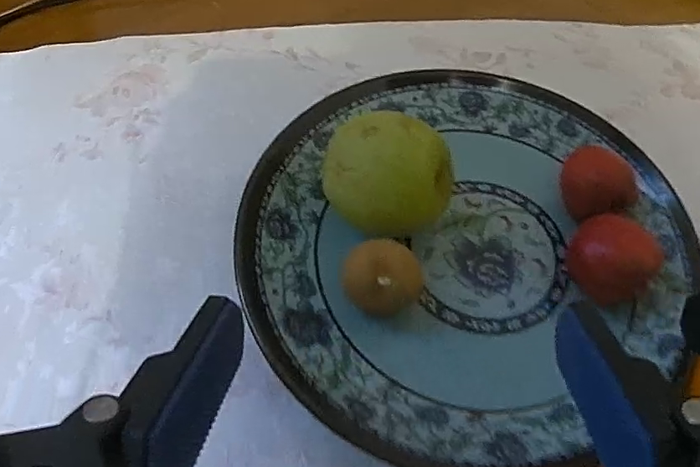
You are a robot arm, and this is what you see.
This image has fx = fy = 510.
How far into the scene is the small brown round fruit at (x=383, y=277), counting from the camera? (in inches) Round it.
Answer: Its depth is about 6 in.
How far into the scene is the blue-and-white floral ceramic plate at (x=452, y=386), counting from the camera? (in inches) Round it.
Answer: Its depth is about 6 in.
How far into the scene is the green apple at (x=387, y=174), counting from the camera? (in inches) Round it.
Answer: Its depth is about 6 in.
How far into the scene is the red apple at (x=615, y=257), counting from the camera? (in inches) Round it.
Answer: Its depth is about 6 in.
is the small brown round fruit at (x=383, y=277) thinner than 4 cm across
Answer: Yes.
